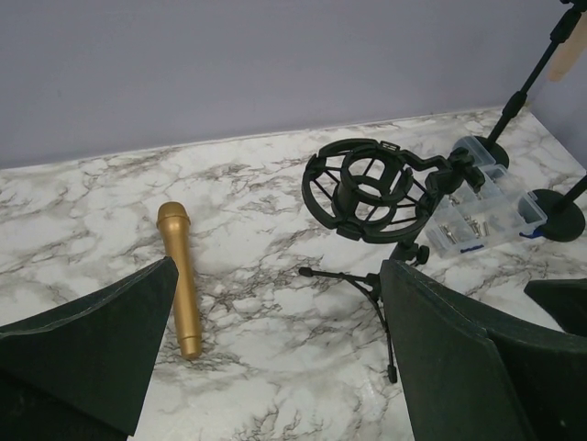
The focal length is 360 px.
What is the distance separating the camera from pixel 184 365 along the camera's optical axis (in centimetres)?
45.6

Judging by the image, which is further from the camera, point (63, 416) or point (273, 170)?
point (273, 170)

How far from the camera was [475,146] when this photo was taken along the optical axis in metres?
0.699

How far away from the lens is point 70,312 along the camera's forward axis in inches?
3.52

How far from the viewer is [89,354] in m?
0.085

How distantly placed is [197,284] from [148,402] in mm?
161

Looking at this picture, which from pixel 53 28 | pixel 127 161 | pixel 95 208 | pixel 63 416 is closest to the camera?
pixel 63 416

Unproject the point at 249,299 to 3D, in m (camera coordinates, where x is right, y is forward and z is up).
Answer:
(-0.066, 0.512, -0.107)

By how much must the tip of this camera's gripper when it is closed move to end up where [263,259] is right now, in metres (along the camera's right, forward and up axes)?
(-0.043, 0.402, -0.034)

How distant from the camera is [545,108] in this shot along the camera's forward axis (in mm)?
827

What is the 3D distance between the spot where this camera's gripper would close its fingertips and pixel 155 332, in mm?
53

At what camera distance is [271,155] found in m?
0.681

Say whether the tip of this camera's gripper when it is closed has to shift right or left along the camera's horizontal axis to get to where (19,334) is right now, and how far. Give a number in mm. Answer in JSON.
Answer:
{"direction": "left", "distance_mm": 49}

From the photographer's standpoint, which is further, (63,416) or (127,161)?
(127,161)

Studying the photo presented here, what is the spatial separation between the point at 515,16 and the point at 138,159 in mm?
734

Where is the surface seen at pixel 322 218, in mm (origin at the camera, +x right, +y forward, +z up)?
(19, 264, 5)

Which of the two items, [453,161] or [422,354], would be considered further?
[453,161]

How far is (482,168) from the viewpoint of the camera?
0.668 m

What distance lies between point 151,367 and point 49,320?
0.049 meters

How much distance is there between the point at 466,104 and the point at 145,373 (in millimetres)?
869

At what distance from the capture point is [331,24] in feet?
1.878

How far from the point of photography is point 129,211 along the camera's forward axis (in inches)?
23.00

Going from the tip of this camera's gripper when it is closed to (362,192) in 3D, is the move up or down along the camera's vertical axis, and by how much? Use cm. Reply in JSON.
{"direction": "up", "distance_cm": 4.2}

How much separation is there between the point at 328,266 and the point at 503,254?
0.295 m

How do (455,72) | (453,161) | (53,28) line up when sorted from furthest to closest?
1. (455,72)
2. (53,28)
3. (453,161)

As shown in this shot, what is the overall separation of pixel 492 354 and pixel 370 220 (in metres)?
0.201

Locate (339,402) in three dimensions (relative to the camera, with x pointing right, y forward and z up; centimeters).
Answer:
(5.5, 44.4, -22.1)
